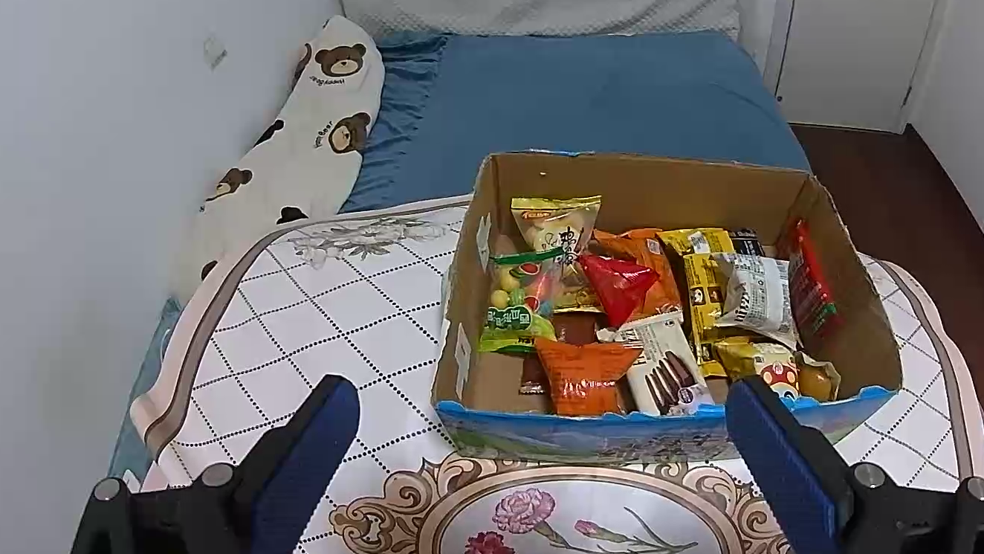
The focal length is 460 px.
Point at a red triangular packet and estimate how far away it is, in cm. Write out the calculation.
Position in the image: (623, 284)
Edge pixels: (595, 293), (648, 267)
Size in pixels = √((648 − 595)² + (293 − 267)²) = 59 px
Physical size ≈ 4.9 cm
Distance from the camera = focal length × physical size / size in pixels = 460 × 4.9 / 59 = 38.2 cm
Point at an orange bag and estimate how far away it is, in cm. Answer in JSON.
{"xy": [586, 373], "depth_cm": 31.6}
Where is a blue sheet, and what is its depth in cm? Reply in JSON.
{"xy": [597, 98], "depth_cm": 118.3}
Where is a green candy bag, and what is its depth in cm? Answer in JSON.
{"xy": [519, 299], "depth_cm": 36.9}
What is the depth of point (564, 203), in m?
0.43
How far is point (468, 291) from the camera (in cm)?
35.3
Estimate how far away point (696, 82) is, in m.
1.20
